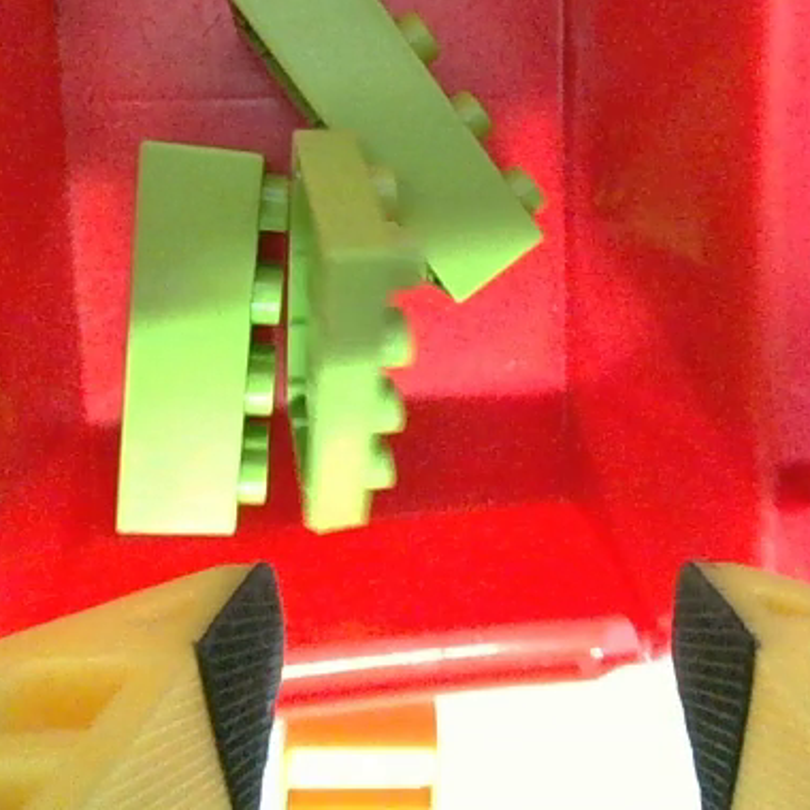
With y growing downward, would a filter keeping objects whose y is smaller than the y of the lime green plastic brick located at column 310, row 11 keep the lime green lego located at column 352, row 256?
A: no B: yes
A

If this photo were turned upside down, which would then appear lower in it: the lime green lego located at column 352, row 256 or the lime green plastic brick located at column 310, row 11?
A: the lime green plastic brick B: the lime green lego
A

